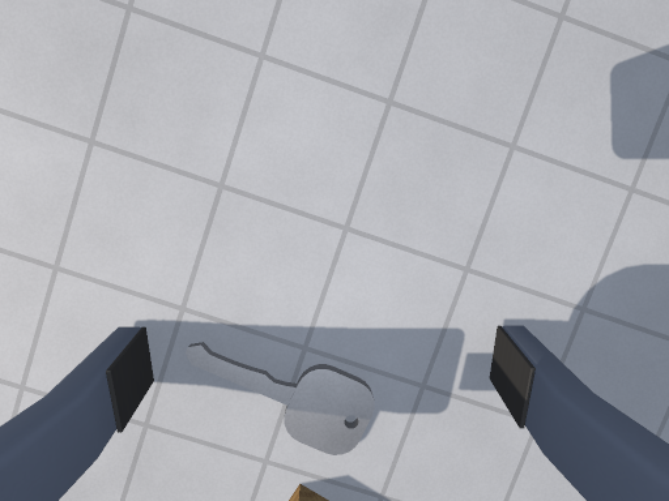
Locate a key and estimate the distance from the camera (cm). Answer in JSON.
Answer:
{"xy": [303, 399], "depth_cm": 11.7}

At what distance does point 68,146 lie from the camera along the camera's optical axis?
0.112 metres

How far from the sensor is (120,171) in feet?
0.371

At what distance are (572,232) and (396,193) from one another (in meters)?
0.051

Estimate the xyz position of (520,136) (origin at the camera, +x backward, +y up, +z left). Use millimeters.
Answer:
(-115, 31, -51)

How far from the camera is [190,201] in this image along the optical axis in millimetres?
114

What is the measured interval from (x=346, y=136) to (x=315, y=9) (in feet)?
0.110

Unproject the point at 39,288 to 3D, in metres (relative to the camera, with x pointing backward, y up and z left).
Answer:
(-0.116, -0.011, 0.081)

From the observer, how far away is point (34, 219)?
0.114 metres

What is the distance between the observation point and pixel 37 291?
116 millimetres

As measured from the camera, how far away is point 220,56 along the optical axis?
111mm

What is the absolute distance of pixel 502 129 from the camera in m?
0.114

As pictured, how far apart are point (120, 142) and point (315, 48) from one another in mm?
58

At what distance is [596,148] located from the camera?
11.6 cm

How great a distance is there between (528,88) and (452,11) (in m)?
0.029
